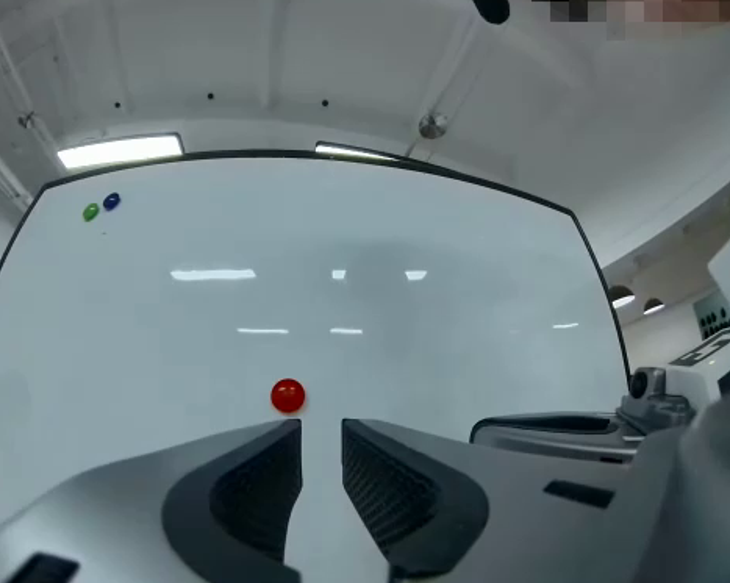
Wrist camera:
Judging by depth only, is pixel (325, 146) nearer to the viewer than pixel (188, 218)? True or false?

false

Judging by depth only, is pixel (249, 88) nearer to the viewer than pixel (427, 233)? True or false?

false

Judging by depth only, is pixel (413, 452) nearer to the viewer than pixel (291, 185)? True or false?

true

